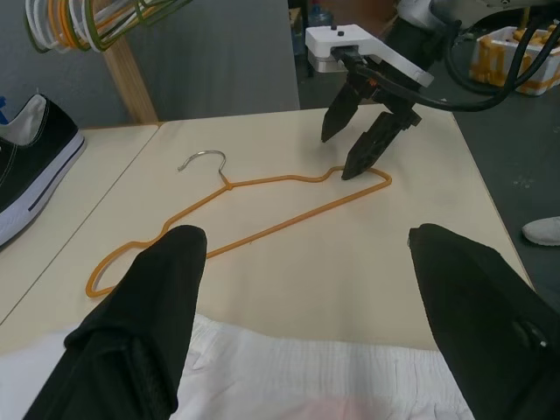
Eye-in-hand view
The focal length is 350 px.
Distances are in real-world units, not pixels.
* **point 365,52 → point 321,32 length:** 38 mm
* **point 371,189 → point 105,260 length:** 244 mm
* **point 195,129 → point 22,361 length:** 344 mm
